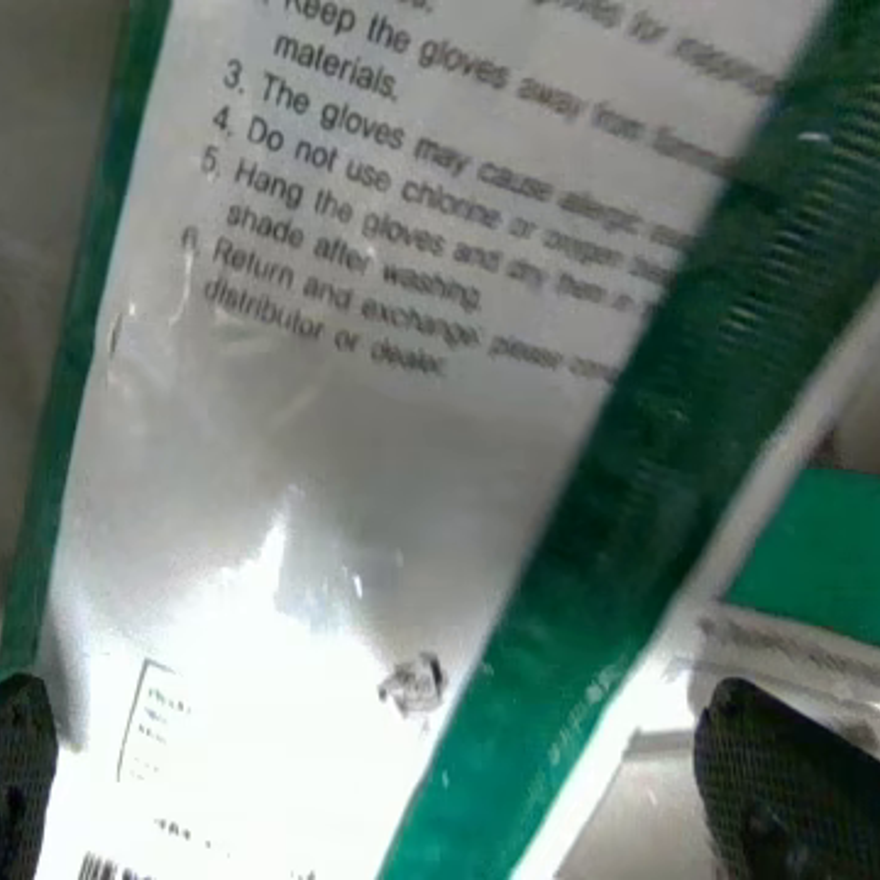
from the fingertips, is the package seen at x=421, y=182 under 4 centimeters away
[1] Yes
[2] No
2
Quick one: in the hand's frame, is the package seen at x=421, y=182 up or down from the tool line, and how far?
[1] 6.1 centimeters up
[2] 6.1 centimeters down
1
